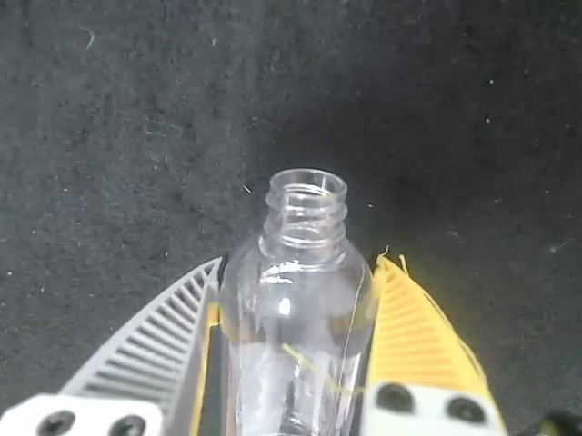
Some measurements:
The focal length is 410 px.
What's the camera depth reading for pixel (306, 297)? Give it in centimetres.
11.0 cm.
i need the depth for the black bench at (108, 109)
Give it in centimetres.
13.8 cm.
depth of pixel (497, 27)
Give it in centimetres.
12.6 cm.
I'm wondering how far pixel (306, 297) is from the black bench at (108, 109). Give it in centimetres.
9.0 cm.
